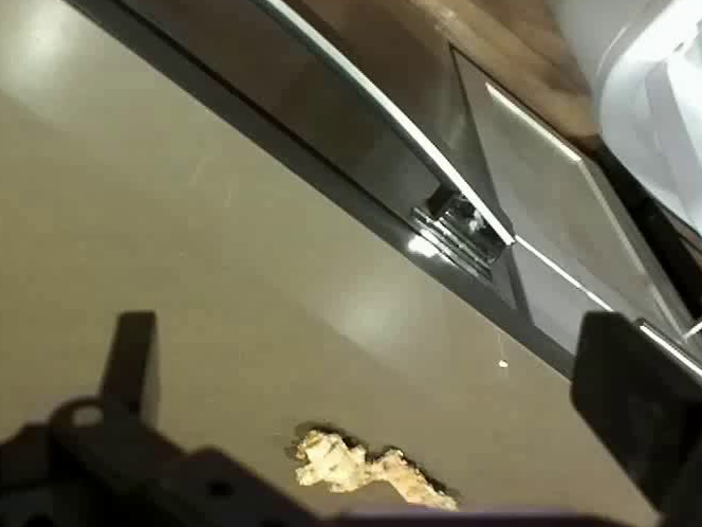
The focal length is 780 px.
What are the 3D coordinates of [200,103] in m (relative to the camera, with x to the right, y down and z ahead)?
(-0.078, -0.083, 0.394)

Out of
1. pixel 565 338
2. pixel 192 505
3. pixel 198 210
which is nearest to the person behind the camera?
pixel 192 505

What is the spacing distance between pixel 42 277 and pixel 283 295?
0.147 metres

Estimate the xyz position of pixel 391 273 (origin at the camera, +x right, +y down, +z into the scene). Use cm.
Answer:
(2.1, 0.6, 44.3)

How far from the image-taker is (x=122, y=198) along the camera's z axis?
1.384 feet

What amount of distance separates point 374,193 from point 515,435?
175 mm

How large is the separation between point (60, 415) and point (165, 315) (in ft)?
1.176

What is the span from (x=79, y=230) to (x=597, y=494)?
14.03 inches

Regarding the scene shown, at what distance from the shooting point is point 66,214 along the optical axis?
42.7 cm

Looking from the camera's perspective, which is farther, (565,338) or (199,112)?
(565,338)

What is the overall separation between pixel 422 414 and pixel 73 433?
1.306ft

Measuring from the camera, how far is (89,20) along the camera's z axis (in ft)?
1.223

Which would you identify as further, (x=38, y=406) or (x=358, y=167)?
(x=38, y=406)

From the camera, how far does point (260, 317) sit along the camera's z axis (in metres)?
0.460

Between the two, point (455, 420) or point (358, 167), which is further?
point (455, 420)

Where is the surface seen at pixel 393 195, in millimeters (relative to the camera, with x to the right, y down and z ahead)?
(23, -39, 452)

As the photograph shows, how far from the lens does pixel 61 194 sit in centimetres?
42.0

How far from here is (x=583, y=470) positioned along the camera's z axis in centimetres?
50.3

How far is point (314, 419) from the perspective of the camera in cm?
49.7

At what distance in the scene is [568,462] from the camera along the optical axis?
0.501 meters

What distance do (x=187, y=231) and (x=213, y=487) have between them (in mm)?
353

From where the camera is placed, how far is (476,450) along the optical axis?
1.645 ft

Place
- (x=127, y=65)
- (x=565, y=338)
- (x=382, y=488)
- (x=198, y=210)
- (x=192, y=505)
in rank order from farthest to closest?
(x=382, y=488), (x=565, y=338), (x=198, y=210), (x=127, y=65), (x=192, y=505)
